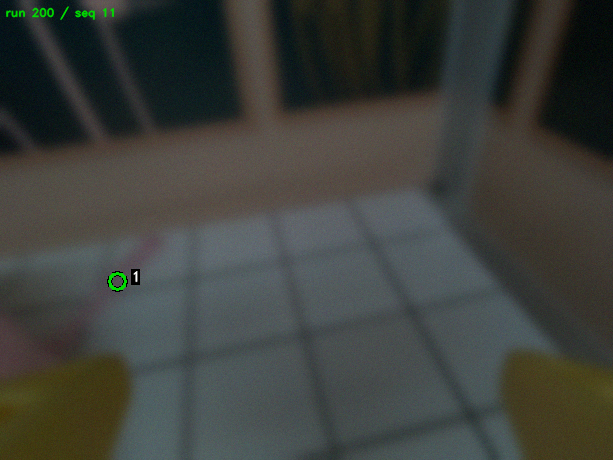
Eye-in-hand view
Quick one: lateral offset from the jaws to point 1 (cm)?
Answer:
left: 20.5 cm
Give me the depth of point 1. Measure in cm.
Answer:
about 40.2 cm
